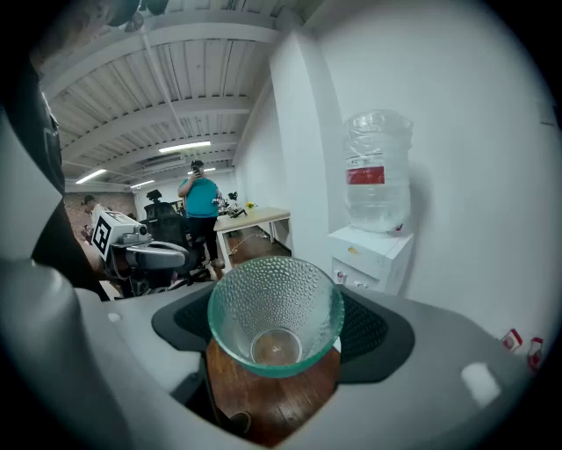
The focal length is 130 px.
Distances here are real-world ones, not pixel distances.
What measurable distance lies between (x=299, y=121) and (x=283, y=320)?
113.7 cm

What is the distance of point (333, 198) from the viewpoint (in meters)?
0.816

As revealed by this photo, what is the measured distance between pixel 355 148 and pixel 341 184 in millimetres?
415

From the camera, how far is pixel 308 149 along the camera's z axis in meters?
0.845

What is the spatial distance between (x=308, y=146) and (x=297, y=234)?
2.515ft

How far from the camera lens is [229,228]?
4.789ft

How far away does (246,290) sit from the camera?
0.076 meters

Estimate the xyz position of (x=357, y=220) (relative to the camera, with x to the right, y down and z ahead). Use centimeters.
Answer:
(33.0, -1.5, 52.9)

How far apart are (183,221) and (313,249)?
3.950 feet

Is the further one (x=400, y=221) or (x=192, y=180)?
(x=192, y=180)

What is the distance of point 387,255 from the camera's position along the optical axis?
1.213ft

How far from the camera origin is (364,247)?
43.9 centimetres

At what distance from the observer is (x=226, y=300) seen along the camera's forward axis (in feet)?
0.219

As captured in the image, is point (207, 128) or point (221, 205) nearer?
point (221, 205)

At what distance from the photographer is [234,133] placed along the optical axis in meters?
3.156

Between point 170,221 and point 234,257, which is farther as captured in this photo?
point 234,257

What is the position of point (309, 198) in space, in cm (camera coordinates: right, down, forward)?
(20.8, -19.0, 96.9)
